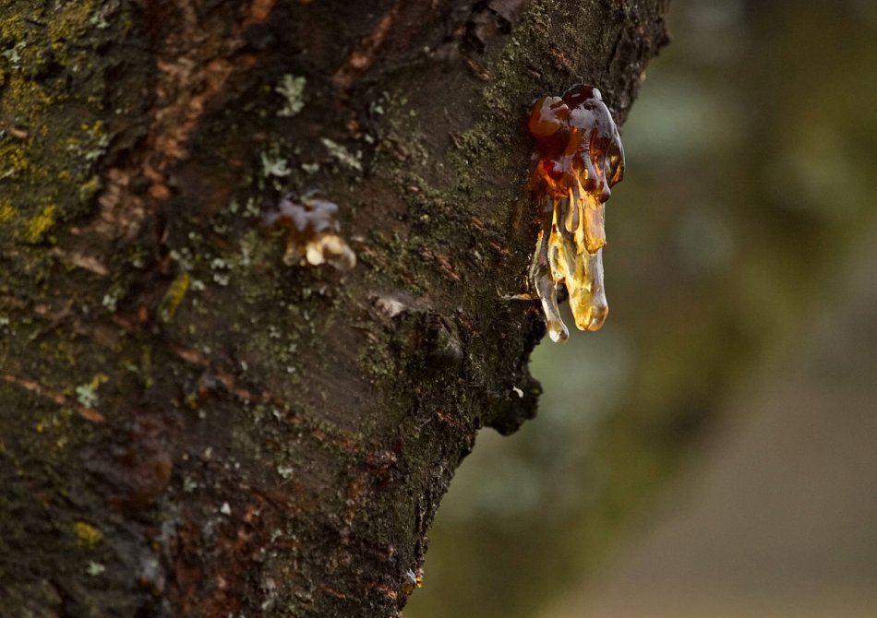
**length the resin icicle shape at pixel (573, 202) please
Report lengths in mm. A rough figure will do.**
54 millimeters.

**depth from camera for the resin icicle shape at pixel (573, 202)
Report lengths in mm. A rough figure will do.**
318 millimeters.

